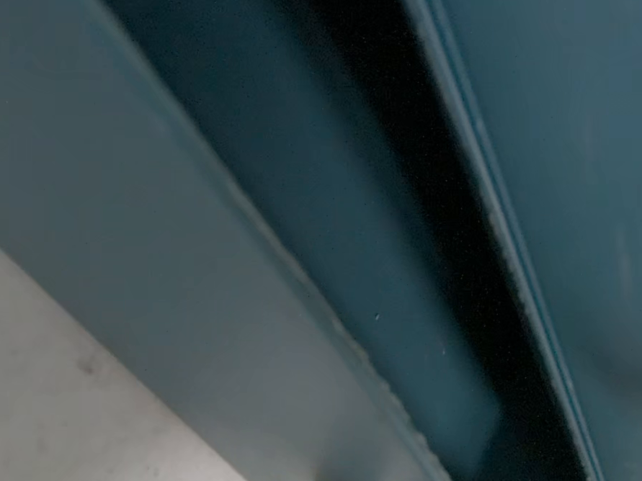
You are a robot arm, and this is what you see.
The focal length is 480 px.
(1) Depth-wise, the surface at <109, 407> or the surface at <614, 345>: which comes first?
Solution: The surface at <614, 345>.
(2) Depth-wise, the surface at <638, 51> or the surface at <596, 375>: which comes first?
Solution: The surface at <638, 51>.
(3) How far does the surface at <539, 176> lie from the point of view of this shot?
Solution: Around 5.7 cm.
